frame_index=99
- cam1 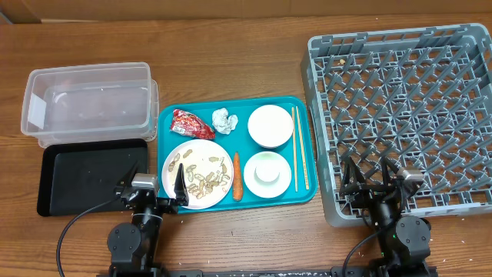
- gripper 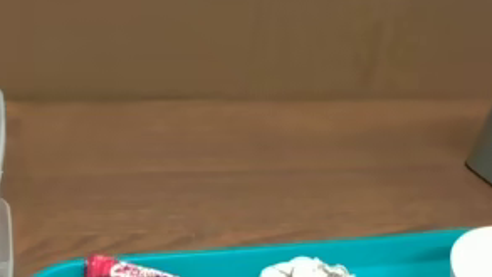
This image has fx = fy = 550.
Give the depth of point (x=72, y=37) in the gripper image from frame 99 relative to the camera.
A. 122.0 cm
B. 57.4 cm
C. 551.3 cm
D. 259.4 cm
B
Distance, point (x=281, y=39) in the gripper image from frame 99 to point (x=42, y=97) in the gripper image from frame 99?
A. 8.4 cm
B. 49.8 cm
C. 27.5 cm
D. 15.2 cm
C
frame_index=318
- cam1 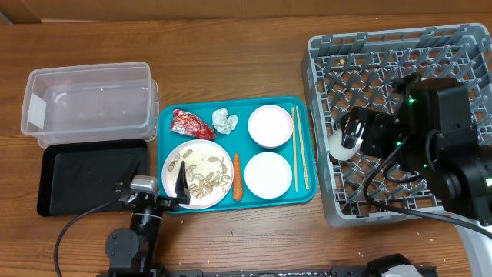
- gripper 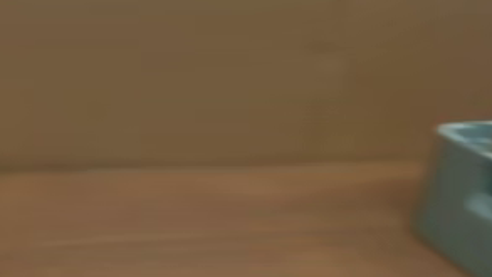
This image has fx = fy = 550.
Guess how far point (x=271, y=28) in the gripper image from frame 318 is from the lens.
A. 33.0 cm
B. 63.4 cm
B
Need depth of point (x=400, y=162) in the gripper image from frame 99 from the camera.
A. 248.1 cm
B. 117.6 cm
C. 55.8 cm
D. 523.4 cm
C
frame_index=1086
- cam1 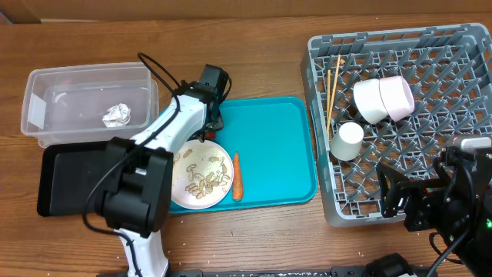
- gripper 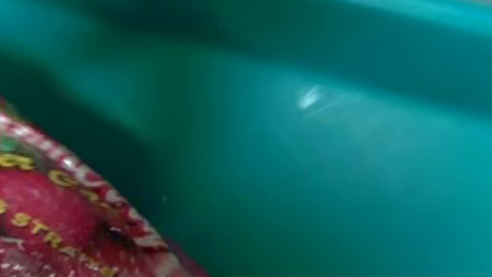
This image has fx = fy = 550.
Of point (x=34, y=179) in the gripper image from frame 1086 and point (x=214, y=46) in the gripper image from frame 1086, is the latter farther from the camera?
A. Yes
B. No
A
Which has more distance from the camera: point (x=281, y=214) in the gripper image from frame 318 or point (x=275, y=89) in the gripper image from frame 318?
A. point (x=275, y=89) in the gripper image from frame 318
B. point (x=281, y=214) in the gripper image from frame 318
A
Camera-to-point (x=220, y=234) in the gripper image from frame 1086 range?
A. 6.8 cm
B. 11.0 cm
B
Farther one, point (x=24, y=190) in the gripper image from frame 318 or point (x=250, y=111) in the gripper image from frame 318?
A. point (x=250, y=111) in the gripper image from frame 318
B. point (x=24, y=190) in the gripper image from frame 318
A
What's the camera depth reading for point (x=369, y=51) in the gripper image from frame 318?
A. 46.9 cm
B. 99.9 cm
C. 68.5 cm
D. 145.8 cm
C
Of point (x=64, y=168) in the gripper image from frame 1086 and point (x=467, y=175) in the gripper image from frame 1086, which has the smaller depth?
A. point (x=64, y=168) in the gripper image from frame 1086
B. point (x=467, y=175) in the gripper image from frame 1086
A
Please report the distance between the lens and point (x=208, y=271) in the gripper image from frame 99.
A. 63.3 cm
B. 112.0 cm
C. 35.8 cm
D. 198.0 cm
C
